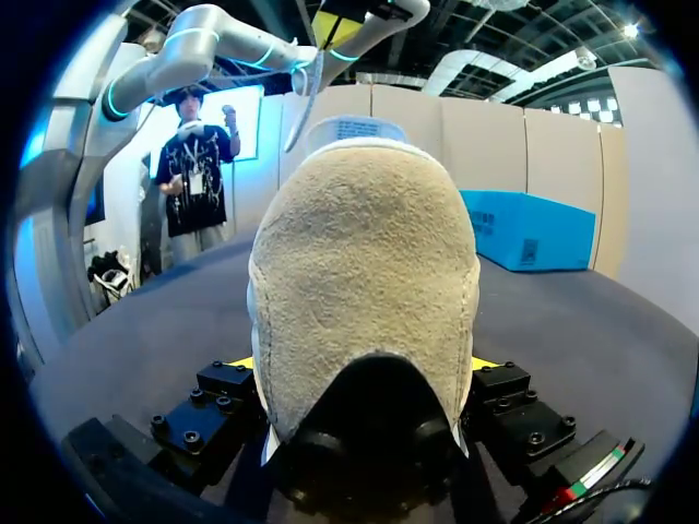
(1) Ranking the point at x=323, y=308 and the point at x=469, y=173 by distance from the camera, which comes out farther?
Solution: The point at x=469, y=173
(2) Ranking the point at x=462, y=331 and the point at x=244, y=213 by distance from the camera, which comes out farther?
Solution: The point at x=244, y=213
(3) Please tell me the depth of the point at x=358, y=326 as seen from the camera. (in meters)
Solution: 0.061 m
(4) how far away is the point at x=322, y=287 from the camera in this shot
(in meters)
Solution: 0.063 m
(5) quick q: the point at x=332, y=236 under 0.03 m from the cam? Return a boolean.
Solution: False
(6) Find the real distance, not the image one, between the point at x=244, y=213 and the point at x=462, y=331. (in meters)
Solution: 1.925 m
